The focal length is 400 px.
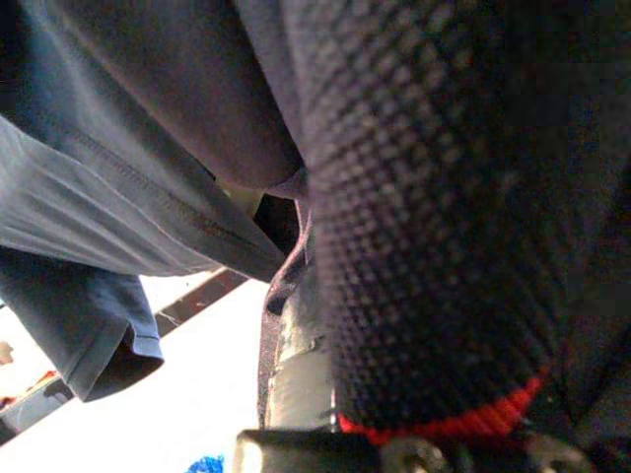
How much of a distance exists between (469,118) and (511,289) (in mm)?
32

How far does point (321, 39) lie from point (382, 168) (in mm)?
24

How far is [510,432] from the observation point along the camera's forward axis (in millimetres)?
74

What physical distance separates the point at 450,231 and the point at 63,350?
1.447 ft

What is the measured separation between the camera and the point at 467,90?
0.062 meters

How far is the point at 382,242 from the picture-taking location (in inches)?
2.91

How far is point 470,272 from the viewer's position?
69 millimetres

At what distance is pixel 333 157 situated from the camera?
77 mm

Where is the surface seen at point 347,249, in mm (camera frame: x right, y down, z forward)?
(6, 4, 79)

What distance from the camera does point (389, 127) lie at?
0.214 ft

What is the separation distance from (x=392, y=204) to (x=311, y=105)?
0.026 metres

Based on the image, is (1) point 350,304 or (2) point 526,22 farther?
(1) point 350,304

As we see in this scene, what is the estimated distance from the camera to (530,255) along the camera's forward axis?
7.0cm

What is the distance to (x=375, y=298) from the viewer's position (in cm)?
7.6

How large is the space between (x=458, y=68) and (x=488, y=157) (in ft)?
0.048

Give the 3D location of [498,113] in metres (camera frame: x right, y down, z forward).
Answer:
(0.029, -0.018, 0.062)

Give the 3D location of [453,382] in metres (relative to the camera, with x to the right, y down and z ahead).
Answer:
(0.026, 0.029, 0.075)

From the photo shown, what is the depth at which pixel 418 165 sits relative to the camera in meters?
0.065
